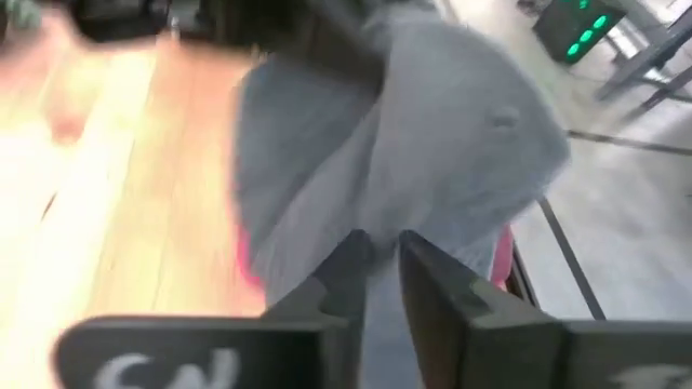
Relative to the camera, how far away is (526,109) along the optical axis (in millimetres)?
104

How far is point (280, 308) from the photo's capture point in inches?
2.51

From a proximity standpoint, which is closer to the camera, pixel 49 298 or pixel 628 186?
pixel 49 298

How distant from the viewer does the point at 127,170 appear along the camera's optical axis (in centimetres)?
35.1

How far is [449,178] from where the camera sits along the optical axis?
11.0 cm

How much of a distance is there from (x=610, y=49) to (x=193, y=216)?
13.494ft

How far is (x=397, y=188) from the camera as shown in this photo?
0.368 ft

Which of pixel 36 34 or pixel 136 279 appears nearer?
pixel 136 279

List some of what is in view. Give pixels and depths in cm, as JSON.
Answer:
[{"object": "hat", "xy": [378, 217], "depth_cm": 11.3}]

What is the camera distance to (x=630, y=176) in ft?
7.41

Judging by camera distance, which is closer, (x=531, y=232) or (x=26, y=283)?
(x=26, y=283)

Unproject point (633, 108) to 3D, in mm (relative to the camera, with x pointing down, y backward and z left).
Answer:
(-706, -2832, -2337)

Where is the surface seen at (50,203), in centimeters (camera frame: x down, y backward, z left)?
(0.7, -31.1, 26.3)

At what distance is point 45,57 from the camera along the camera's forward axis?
392 mm

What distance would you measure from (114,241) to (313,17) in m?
0.28

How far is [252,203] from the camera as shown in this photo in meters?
0.15

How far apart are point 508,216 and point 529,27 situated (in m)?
3.76

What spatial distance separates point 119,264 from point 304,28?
0.896 feet
